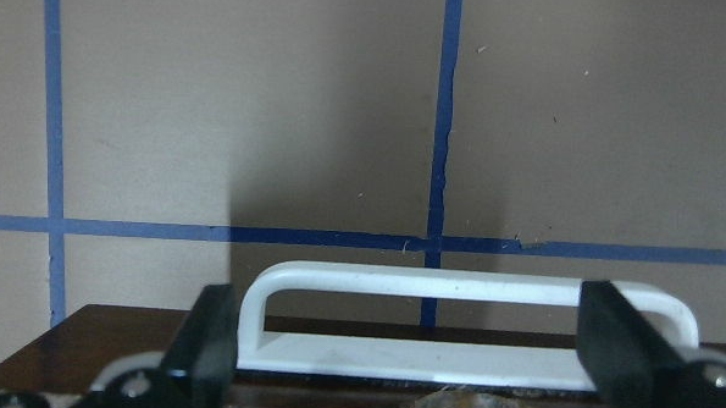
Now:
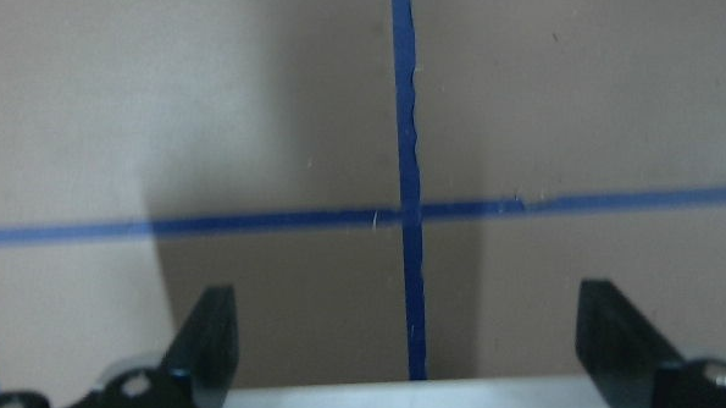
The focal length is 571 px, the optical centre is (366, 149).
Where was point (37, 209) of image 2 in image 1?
[139, 208]
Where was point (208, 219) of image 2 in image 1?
[274, 230]
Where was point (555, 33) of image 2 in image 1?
[555, 117]
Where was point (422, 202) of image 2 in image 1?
[443, 234]
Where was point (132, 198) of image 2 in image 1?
[217, 207]
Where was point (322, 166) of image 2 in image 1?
[370, 198]
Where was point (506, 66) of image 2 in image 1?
[517, 137]
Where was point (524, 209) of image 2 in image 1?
[521, 248]
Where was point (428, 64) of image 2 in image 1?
[460, 129]
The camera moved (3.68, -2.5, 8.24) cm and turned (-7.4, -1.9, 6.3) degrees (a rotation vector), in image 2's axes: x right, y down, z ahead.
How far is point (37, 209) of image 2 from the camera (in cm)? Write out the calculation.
In image 1: (139, 208)
Lens distortion: small
Without the rotation = (139, 208) rotated by (7.4, 1.9, -6.3) degrees = (166, 157)
Disparity in x = 166 − 37 = 129 px
Pixels from centre = 166 − 366 = -200 px
Depth = (focal length × move right − pixels from centre × move ahead) ÷ disparity = (571 × 3.68 − (-200) × 8.24) ÷ 129 = (2101.28 − (-1648)) ÷ 129 = 3749.28 ÷ 129 = 29.1 cm
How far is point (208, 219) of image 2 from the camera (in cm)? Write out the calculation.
In image 1: (274, 230)
Lens distortion: small
Without the rotation = (274, 230) rotated by (7.4, 1.9, -6.3) degrees = (299, 164)
Disparity in x = 299 − 208 = 91 px
Pixels from centre = 299 − 366 = -67 px
Depth = (focal length × move right − pixels from centre × move ahead) ÷ disparity = (571 × 3.68 − (-67) × 8.24) ÷ 91 = (2101.28 − (-552.08)) ÷ 91 = 2653.36 ÷ 91 = 29.2 cm
